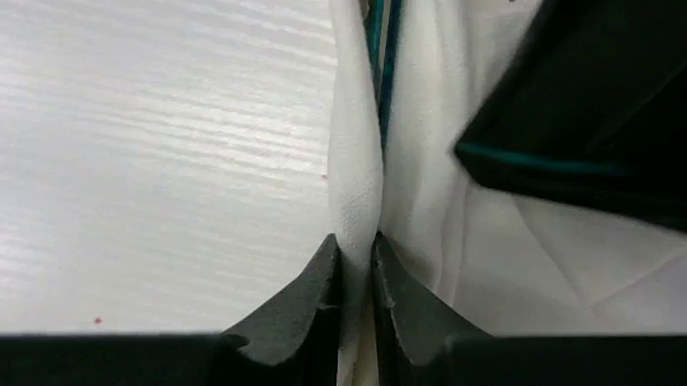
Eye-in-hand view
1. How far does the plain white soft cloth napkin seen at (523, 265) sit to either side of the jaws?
right: 5.1cm
